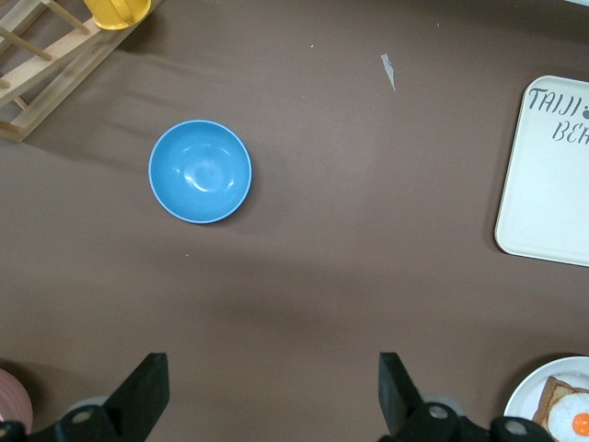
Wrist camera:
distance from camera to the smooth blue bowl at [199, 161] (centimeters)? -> 49.9cm
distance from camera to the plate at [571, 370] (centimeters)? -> 53.7cm
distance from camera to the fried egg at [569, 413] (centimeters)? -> 53.5cm
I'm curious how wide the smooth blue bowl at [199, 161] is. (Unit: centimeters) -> 13.3cm
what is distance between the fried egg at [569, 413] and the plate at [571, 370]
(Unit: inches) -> 2.5in
